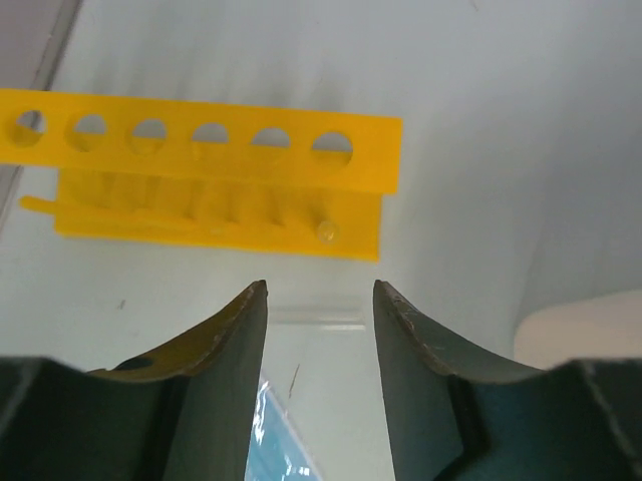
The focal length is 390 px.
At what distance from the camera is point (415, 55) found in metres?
0.290

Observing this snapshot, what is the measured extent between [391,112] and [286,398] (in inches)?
8.84

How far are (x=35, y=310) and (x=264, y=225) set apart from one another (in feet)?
0.608

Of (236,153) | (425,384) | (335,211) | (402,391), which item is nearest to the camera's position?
(425,384)

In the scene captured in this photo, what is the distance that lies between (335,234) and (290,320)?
72 mm

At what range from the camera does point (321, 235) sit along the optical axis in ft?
0.881

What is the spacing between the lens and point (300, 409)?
0.941 ft

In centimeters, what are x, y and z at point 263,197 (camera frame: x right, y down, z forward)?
(-4.3, -3.2, 27.6)

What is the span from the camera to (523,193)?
11.32 inches

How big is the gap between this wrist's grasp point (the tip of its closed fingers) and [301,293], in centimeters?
14.1

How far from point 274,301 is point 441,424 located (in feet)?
0.762

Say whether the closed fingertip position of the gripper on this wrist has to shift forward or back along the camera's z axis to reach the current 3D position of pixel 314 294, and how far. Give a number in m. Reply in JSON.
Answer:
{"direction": "forward", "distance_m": 0.139}

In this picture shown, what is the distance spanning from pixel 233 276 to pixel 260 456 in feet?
0.441

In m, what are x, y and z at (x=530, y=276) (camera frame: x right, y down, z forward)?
(0.151, 0.024, 0.286)

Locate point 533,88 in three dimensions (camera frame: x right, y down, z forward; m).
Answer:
(0.155, -0.115, 0.289)

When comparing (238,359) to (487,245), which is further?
(487,245)

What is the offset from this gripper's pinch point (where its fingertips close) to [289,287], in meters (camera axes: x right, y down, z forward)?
(-0.024, 0.014, 0.139)

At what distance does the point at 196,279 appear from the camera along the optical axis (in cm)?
28.9

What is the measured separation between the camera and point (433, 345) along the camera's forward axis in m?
0.085

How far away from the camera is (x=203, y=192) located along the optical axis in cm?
27.6

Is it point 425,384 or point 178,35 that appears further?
point 178,35

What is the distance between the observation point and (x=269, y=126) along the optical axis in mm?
201

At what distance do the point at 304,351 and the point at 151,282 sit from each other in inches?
4.88

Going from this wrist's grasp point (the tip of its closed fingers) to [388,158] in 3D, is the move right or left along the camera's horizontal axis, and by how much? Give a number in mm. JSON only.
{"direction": "right", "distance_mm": 34}

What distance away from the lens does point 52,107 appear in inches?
7.88

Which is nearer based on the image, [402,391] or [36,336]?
[402,391]

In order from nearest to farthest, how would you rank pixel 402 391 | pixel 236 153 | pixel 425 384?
pixel 425 384 → pixel 402 391 → pixel 236 153
